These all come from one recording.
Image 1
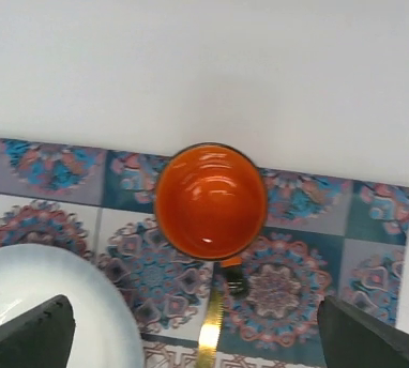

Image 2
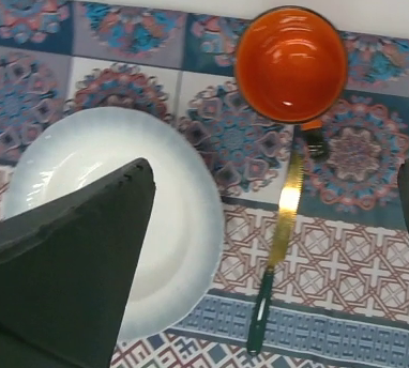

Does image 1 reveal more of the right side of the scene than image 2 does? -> Yes.
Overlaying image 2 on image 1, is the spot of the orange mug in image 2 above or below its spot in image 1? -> Above.
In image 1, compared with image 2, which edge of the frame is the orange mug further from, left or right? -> Right.
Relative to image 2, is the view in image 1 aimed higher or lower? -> Higher.
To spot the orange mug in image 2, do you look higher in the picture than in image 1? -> Yes.
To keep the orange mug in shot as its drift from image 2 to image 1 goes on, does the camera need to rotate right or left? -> Left.
